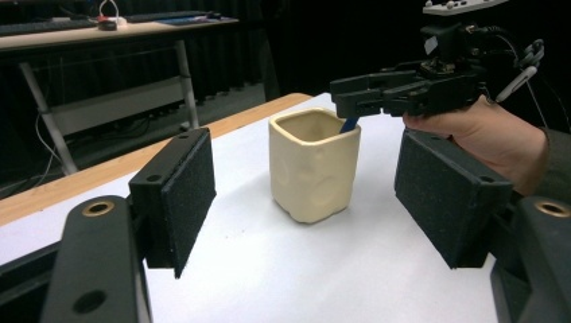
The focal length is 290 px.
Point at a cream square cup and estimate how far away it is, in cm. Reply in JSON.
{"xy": [314, 152], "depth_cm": 28.1}
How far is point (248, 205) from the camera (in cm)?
36.8
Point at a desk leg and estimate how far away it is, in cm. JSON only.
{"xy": [66, 155], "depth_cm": 145.5}
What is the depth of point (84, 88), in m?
1.730
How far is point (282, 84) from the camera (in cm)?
155.1
